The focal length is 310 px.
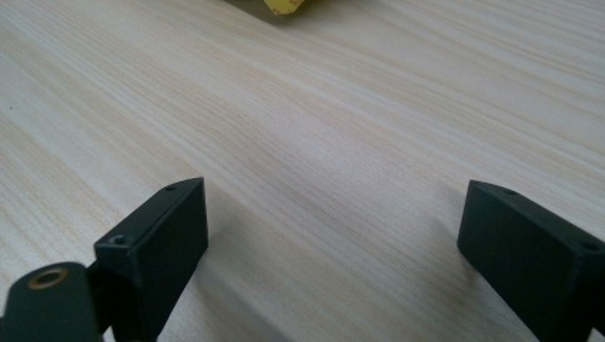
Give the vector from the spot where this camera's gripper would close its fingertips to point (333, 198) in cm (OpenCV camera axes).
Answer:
(0.2, 0.4, -0.1)

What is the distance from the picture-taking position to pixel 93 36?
15.0 centimetres

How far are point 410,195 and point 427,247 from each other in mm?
19

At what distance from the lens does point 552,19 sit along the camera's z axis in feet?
0.516

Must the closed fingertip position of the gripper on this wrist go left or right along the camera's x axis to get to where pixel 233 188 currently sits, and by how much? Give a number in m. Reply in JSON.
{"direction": "left", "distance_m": 0.034}

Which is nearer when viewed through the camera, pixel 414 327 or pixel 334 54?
pixel 414 327

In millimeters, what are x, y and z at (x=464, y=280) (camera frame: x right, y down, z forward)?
(52, 35, 99)

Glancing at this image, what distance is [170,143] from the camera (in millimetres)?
121

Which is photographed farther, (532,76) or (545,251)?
(532,76)

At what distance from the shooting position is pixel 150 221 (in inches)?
2.46

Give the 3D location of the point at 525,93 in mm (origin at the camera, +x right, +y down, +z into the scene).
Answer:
(98, -34, 135)

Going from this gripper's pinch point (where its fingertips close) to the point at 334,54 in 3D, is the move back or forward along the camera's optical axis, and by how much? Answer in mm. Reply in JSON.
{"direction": "forward", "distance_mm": 32}

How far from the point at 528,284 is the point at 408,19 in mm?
137

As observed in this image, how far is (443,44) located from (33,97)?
186mm

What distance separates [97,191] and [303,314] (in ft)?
0.276

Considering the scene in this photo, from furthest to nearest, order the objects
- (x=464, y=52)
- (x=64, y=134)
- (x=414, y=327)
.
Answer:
1. (x=464, y=52)
2. (x=64, y=134)
3. (x=414, y=327)

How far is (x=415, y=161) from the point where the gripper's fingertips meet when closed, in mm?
37

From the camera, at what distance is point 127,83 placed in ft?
0.446

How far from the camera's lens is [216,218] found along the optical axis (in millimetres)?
108

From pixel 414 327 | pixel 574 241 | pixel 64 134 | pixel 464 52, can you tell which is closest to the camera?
pixel 574 241

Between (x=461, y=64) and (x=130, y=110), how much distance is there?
0.148 m

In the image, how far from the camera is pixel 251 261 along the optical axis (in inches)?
3.97

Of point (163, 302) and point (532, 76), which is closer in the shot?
point (163, 302)

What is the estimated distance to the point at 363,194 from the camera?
0.112 m

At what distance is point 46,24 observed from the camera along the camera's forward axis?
154 mm

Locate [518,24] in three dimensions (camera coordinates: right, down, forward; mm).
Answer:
(109, -74, 155)
